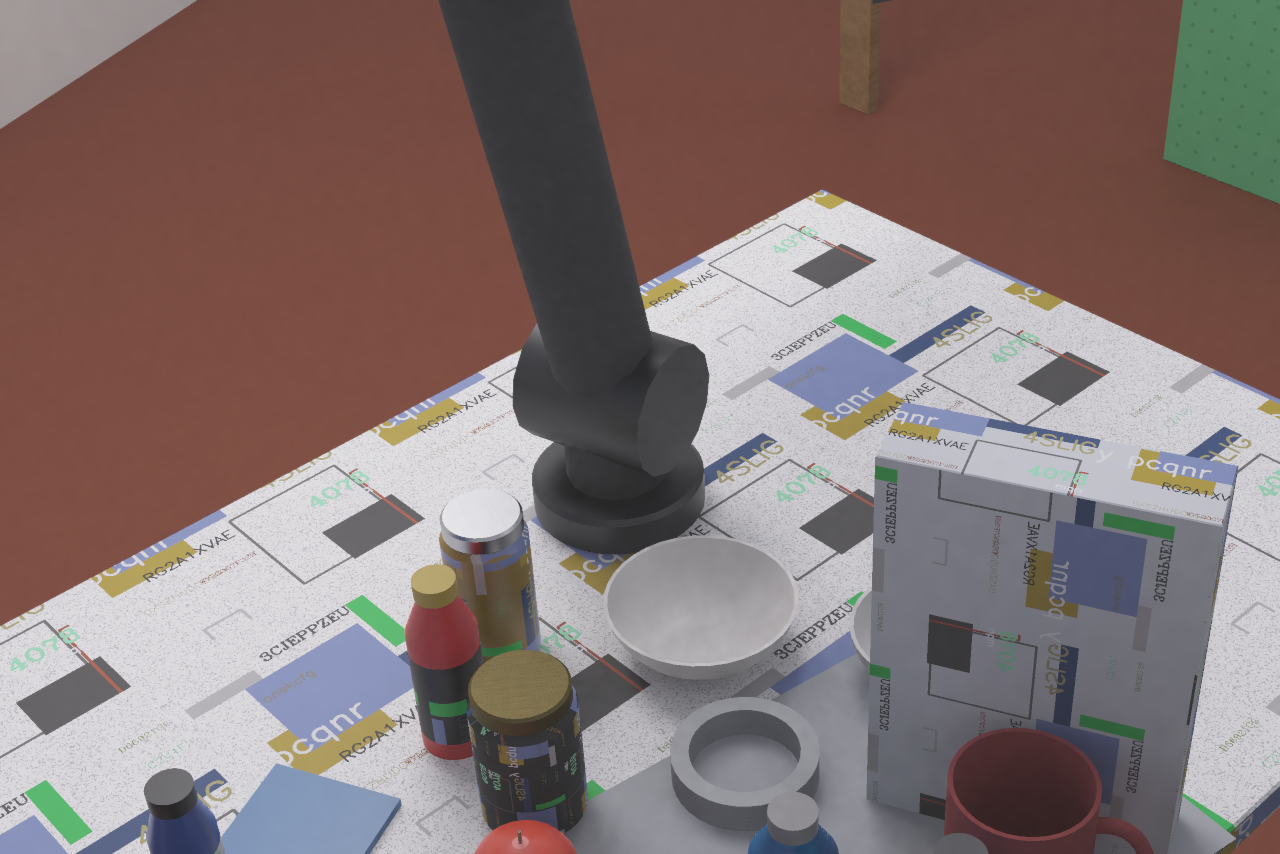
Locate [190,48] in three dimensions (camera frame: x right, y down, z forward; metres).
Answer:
(-1.078, -0.908, 4.542)

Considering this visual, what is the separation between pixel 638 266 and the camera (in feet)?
11.930

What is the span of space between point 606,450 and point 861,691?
0.266 m

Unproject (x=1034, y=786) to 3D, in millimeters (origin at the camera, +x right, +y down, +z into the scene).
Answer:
(247, 225, 1187)

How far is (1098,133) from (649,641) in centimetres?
284.0

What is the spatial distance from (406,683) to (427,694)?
10.2 centimetres

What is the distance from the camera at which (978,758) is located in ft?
3.833

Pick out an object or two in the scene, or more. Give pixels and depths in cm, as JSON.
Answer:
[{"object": "bottle", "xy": [442, 660], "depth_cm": 126.7}, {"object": "box", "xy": [1040, 606], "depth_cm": 111.6}]

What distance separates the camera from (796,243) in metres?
1.855

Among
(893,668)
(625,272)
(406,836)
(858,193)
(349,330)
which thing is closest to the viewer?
(893,668)

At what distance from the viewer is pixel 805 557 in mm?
1477

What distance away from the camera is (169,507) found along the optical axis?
311.1cm

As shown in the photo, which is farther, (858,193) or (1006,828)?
(858,193)

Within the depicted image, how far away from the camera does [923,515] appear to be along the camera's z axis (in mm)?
1111

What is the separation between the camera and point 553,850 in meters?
1.172

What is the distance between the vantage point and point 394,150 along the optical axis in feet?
13.351

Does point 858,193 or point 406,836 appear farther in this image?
point 858,193

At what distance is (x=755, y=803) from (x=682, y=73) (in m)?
3.225
